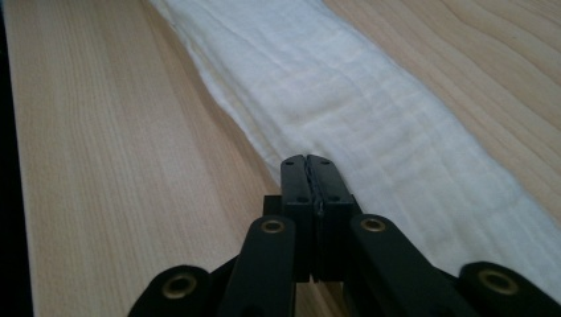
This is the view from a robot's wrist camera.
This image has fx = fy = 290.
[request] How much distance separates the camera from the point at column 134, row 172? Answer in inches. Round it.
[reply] 5 in from the camera.
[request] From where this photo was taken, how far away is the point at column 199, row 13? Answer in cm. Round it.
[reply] Looks like 16 cm.
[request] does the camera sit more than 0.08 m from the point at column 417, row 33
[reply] yes
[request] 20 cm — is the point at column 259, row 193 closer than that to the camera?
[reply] yes
